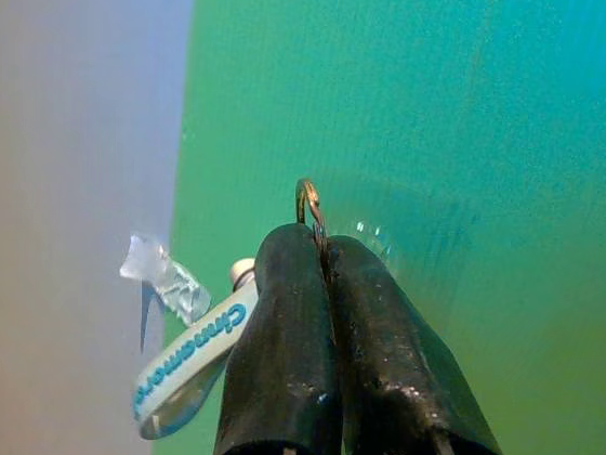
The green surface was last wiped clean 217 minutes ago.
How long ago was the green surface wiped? 217 minutes ago
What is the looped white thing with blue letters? A strap, like a keychain strap
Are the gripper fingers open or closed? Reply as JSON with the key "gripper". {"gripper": "closed"}
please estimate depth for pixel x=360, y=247 It's 9.8 cm away.
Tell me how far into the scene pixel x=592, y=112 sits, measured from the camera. About 9.4 cm from the camera.
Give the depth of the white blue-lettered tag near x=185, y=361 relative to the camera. 9.6 cm from the camera.
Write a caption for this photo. Dark gripper fingers hold a small metal ring beside a lettered strap on a green surface.
